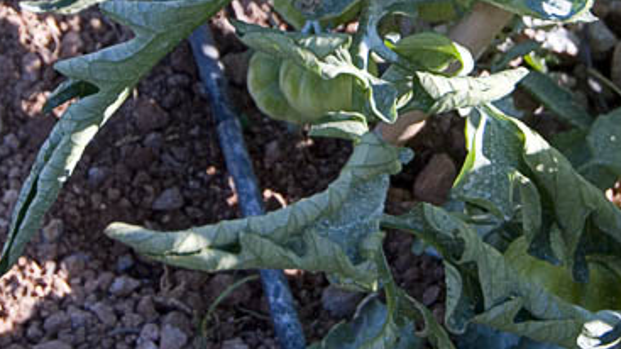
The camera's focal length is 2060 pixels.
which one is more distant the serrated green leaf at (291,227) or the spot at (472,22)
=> the spot at (472,22)
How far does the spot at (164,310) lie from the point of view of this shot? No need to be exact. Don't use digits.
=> one hundred thirty-seven centimetres
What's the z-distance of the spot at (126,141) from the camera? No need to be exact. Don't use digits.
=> one hundred forty-six centimetres
